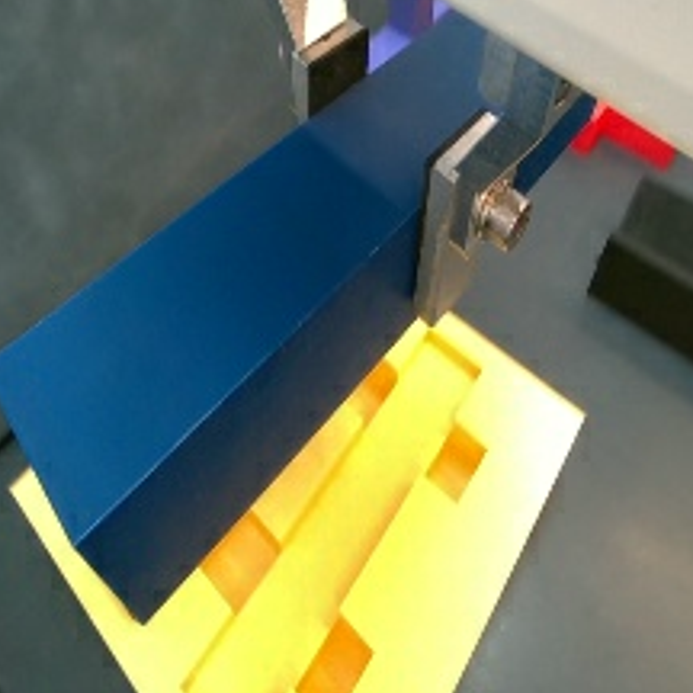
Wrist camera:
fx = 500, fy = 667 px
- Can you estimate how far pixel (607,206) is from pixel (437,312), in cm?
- About 36.5 cm.
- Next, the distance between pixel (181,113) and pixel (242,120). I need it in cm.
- About 5.4 cm.
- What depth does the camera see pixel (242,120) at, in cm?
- About 44.3 cm.
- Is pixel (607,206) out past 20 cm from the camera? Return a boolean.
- True
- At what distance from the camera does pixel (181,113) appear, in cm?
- About 41.3 cm.
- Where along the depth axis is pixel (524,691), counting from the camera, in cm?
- About 27.2 cm.
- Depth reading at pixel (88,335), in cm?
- About 10.8 cm.
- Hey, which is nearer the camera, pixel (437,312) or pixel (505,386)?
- Pixel (437,312).
